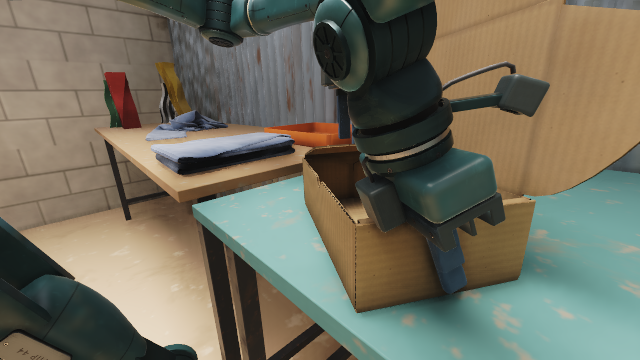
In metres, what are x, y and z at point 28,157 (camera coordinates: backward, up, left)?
(-2.149, 0.181, 2.351)

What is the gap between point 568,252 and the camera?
0.308 metres

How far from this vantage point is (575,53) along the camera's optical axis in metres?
0.199

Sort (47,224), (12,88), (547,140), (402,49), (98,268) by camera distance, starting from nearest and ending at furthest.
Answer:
(402,49), (547,140), (98,268), (12,88), (47,224)

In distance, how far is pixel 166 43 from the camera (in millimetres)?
2626

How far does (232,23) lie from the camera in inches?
20.11

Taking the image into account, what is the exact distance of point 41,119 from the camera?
2.156 m

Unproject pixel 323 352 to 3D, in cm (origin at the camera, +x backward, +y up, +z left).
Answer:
(-105.4, -68.3, -1.4)

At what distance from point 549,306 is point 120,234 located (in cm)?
256.8

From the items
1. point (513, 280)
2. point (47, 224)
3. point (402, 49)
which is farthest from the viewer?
point (47, 224)

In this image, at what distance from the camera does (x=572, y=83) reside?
0.203 m

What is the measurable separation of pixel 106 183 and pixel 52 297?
2.731 meters

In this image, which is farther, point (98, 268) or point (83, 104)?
point (83, 104)

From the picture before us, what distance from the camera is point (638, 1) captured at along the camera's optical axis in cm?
54.4

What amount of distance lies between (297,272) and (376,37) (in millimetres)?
237

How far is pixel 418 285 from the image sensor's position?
0.237m

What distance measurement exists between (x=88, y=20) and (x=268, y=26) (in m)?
2.752

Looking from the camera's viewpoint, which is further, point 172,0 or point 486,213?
point 172,0

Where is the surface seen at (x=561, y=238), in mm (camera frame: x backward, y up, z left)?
(-338, -74, -306)

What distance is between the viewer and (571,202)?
0.444 m

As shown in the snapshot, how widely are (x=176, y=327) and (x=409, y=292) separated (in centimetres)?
132.7

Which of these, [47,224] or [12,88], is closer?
[12,88]

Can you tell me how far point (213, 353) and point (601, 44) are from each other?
1.336 metres
